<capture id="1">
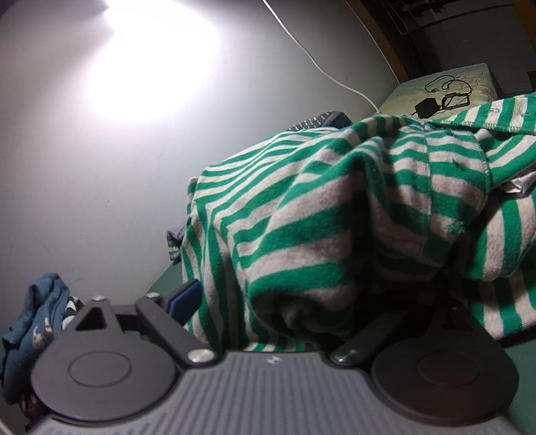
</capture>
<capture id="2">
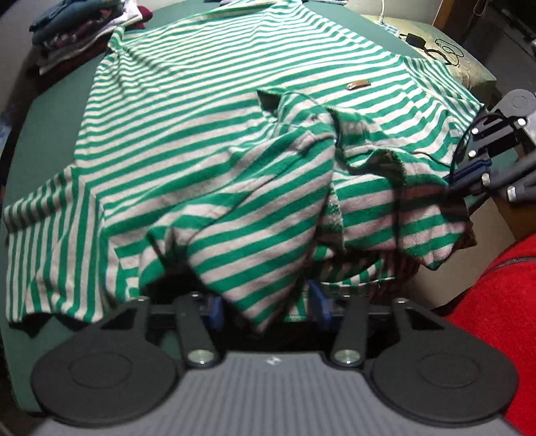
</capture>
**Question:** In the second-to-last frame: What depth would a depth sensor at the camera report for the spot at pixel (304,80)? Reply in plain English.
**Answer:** Roughly 665 mm.

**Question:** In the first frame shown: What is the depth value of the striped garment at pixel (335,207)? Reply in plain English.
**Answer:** Approximately 90 mm.

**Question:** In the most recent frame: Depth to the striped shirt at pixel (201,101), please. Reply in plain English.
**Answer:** Its depth is about 246 mm.

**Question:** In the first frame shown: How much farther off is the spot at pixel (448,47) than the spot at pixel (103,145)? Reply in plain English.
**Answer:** Around 896 mm deeper.

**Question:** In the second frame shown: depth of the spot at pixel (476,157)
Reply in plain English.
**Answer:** The depth is 159 mm.

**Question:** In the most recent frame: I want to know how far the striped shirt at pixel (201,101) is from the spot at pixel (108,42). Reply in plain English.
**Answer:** Roughly 313 mm.

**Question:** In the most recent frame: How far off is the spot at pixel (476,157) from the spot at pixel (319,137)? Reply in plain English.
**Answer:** About 144 mm, straight-line.

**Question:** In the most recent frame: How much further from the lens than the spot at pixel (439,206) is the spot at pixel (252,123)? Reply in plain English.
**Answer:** Something like 50 mm.

